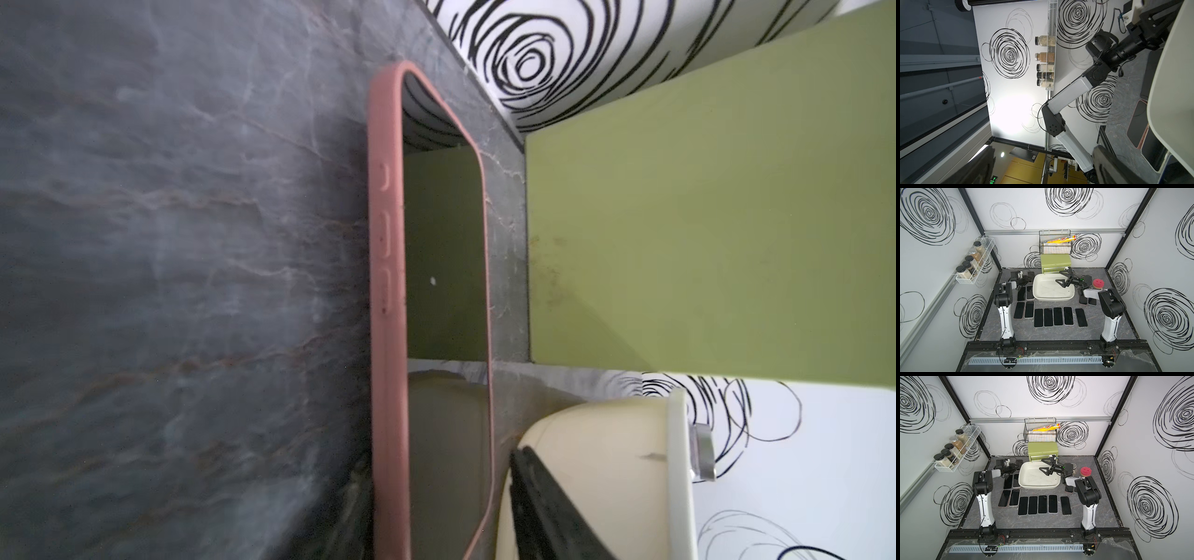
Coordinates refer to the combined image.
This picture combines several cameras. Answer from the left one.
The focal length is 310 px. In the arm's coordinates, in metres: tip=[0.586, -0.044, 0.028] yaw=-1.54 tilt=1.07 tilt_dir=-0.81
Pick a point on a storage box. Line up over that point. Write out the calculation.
Storage box: pixel (606, 450)
Going straight down, the gripper lands at: (425, 454)
Error right in the picture ≈ 0.075 m
Error up in the picture ≈ -0.010 m
Picture right, in the arm's axes = (cos(yaw), sin(yaw)) = (cos(-1.54), sin(-1.54)) = (0.031, -1.000)
Picture up, in the arm's axes = (-sin(yaw), cos(yaw)) = (1.000, 0.031)
Move = error right * picture right + error up * picture up = 0.075 * (0.031, -1.000) + (-0.010) * (1.000, 0.031) = (-0.008, -0.075) m
Goal = tip + move = (0.586, -0.044) + (-0.008, -0.075) = (0.578, -0.119) m
Distance to move = sqrt((-0.008)^2 + (-0.075)^2) = 0.075 m
Lined up before moving (within 0.02 m)? 0.075 >= 0.02, so no
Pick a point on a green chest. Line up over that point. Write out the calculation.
Green chest: pixel (703, 217)
Going straight down, the gripper lands at: (425, 454)
Error right in the picture ≈ 0.119 m
Error up in the picture ≈ 0.090 m
Picture right, in the arm's axes = (cos(yaw), sin(yaw)) = (cos(-1.54), sin(-1.54)) = (0.031, -1.000)
Picture up, in the arm's axes = (-sin(yaw), cos(yaw)) = (1.000, 0.031)
Move = error right * picture right + error up * picture up = 0.119 * (0.031, -1.000) + 0.090 * (1.000, 0.031) = (0.094, -0.116) m
Goal = tip + move = (0.586, -0.044) + (0.094, -0.116) = (0.680, -0.160) m
Distance to move = sqrt(0.094^2 + (-0.116)^2) = 0.149 m
Lined up before moving (within 0.02 m)? 0.149 >= 0.02, so no
